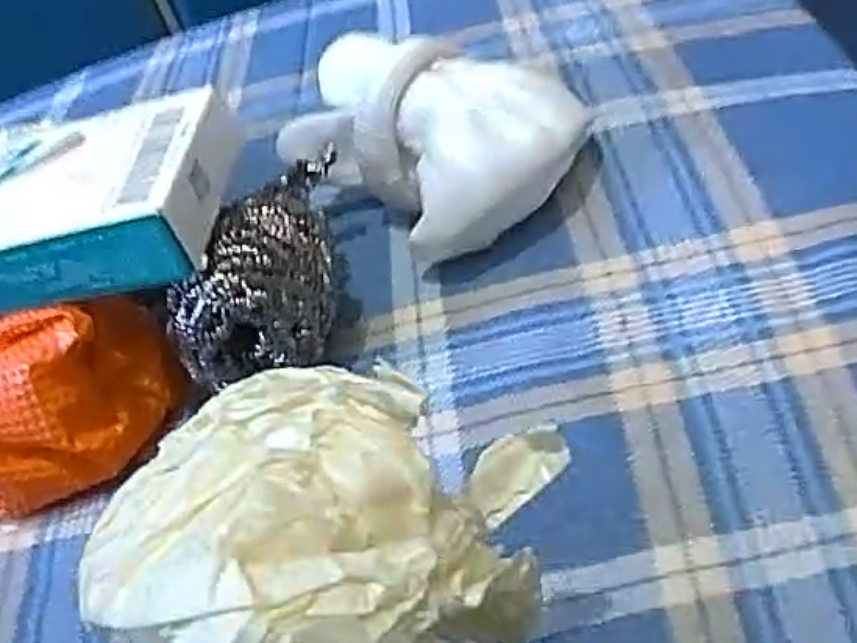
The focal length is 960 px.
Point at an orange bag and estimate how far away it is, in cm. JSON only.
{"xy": [16, 414], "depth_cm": 21.4}
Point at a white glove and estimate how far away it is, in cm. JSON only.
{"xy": [467, 145], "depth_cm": 22.8}
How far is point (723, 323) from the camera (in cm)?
20.3
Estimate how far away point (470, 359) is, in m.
0.220
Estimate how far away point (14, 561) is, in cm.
22.7
